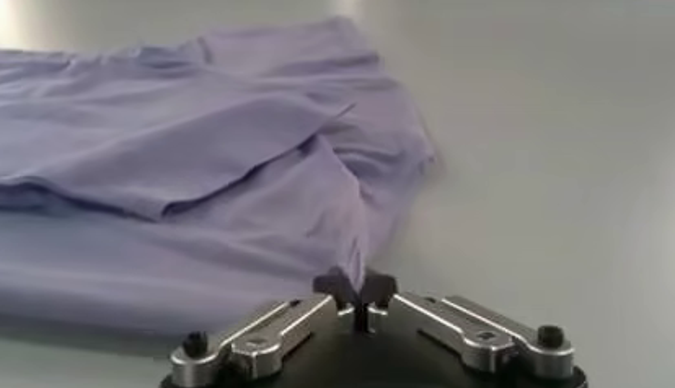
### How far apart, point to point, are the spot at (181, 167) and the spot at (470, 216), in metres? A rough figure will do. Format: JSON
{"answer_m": 0.17}

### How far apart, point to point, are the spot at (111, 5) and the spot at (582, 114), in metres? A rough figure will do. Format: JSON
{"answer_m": 0.53}

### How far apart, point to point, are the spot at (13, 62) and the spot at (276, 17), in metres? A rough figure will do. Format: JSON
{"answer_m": 0.26}

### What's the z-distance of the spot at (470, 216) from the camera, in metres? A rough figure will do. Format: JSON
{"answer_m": 0.30}

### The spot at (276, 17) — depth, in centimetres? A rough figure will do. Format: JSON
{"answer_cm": 58}

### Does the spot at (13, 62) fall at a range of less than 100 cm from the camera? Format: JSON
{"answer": true}

